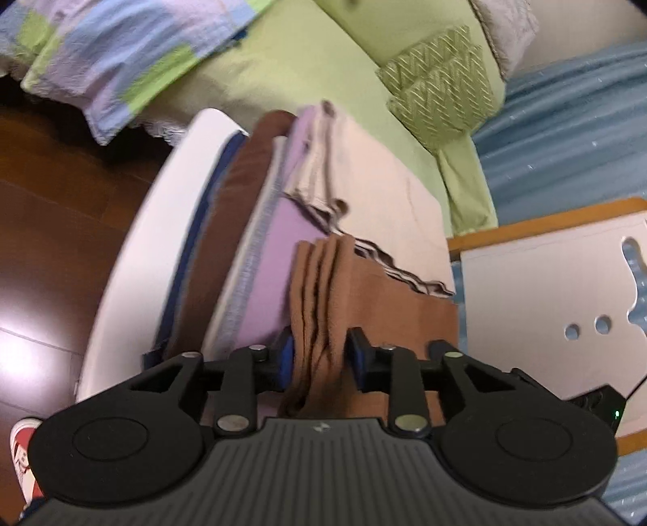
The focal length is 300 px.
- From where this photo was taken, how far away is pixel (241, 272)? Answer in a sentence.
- The distance between the camera and pixel (241, 272) comes out to 0.167 metres.
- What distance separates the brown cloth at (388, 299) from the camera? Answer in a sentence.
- Along the camera's viewing axis, the brown cloth at (388, 299) is 0.187 metres out.
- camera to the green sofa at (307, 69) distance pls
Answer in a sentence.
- The distance from the camera to the green sofa at (307, 69) is 0.533 metres.
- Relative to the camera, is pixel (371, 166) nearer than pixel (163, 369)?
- Nope
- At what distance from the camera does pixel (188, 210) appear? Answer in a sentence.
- Pixel (188, 210) lies at roughly 0.257 metres from the camera.
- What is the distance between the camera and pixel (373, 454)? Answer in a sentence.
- From where the picture was taken, pixel (373, 454) is about 0.051 metres away.
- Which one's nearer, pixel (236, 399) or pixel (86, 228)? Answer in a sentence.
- In this photo, of pixel (236, 399) and pixel (86, 228), the one closer to the camera is pixel (236, 399).
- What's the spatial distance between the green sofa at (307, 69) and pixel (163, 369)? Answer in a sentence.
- The actual distance between the green sofa at (307, 69) and pixel (163, 369) is close to 0.629 metres.
